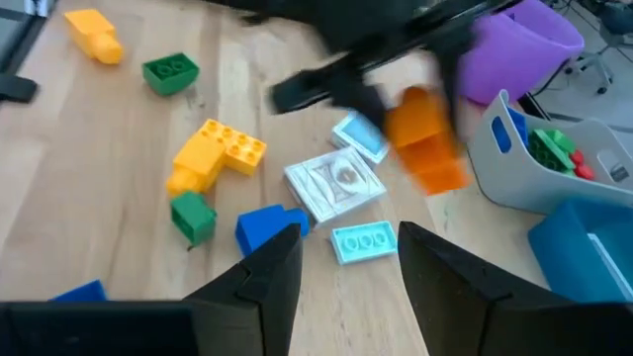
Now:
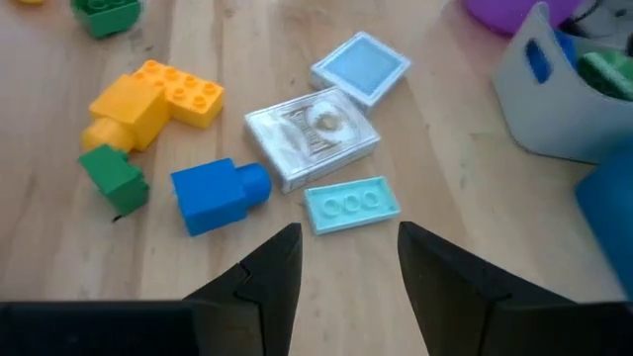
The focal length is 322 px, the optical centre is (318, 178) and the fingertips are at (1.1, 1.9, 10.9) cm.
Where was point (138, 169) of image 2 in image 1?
[213, 210]
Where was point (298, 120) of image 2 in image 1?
[324, 173]
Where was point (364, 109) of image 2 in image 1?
[372, 166]
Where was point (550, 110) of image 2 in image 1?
[510, 174]
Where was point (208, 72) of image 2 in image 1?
[250, 129]
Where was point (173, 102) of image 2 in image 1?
[231, 155]
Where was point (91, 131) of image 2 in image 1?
[174, 178]
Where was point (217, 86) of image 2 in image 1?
[262, 143]
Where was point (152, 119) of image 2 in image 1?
[215, 168]
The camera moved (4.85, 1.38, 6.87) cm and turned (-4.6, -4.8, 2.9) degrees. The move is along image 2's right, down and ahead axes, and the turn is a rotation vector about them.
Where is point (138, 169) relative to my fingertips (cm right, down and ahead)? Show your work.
Same point in image 1: (213, 210)
Lens distortion: small
Corrected for the turn = (213, 210) rotated by (4.6, 4.8, -2.9) degrees = (244, 188)
Parallax in x = 244 - 138 = 106 px
Pixels from centre = 244 - 318 = -74 px
Depth = (focal length × move right - pixels from centre × move ahead) / parallax = (322 × 4.85 - (-74) × 6.87) / 106 = (1561.7 - (-508.38)) / 106 = 2070.08 / 106 = 19.5 cm
Right of the camera = (x - centre x) × depth / focal length = (138 - 318) × 19.5 / 322 = -10.9 cm
Down from the camera = (y - centre y) × depth / focal length = (169 - 178) × 19.5 / 322 = -0.5 cm
From the fingertips = (right, down, depth) - fingertips = (-10.9, -0.5, 19.5) - (1.1, 1.9, 10.9) = (-12.0, -2.4, 8.6) cm
Between the fingers? no
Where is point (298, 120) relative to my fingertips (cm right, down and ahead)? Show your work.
Same point in image 1: (324, 173)
Lens distortion: small
Corrected for the turn = (324, 173) rotated by (4.6, 4.8, -2.9) degrees = (350, 146)
Parallax in x = 350 - 298 = 52 px
Pixels from centre = 350 - 318 = 32 px
Depth = (focal length × move right - pixels from centre × move ahead) / parallax = (322 × 4.85 - 32 × 6.87) / 52 = (1561.7 - 219.84) / 52 = 1341.86 / 52 = 25.8 cm
Right of the camera = (x - centre x) × depth / focal length = (298 - 318) × 25.8 / 322 = -1.6 cm
Down from the camera = (y - centre y) × depth / focal length = (120 - 178) × 25.8 / 322 = -4.6 cm
From the fingertips = (right, down, depth) - fingertips = (-1.6, -4.6, 25.8) - (1.1, 1.9, 10.9) = (-2.7, -6.5, 14.9) cm
Between the fingers? no
